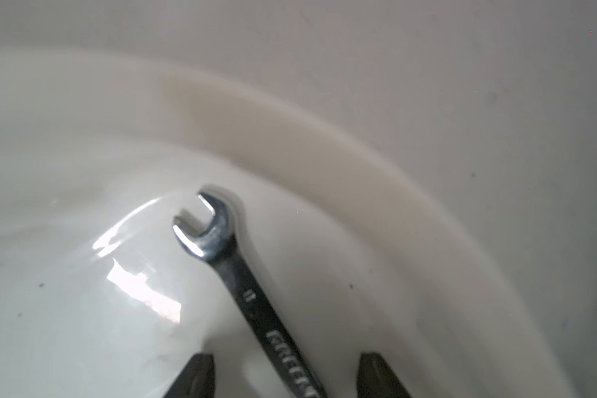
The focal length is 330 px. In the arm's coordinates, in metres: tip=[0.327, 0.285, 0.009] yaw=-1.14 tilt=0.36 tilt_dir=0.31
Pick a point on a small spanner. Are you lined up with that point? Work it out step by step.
Small spanner: pixel (210, 244)
Going straight down, the gripper lands at: (278, 372)
Gap right in the picture ≈ -0.019 m
Gap up in the picture ≈ 0.036 m
Picture right, in the arm's axes = (cos(yaw), sin(yaw)) = (cos(-1.14), sin(-1.14)) = (0.418, -0.909)
Picture up, in the arm's axes = (-sin(yaw), cos(yaw)) = (0.909, 0.418)
Move = gap right * picture right + gap up * picture up = -0.019 * (0.418, -0.909) + 0.036 * (0.909, 0.418) = (0.025, 0.032) m
Target = tip + move = (0.327, 0.285) + (0.025, 0.032) = (0.352, 0.317) m
Distance to move = sqrt(0.025^2 + 0.032^2) = 0.041 m
Lined up (within 0.02 m)? 0.041 >= 0.02, so no
